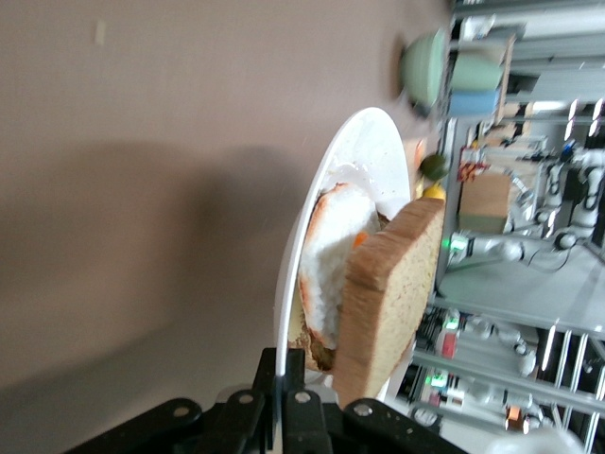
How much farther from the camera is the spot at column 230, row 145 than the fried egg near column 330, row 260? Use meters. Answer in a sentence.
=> I'd say 0.071 m.
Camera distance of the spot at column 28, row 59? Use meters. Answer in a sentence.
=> It's about 0.139 m away.
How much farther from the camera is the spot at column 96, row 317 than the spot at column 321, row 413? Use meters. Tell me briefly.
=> Roughly 0.069 m.
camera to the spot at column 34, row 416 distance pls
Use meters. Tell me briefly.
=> Maybe 0.158 m.
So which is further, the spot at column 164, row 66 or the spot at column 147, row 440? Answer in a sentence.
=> The spot at column 164, row 66, it's more distant.
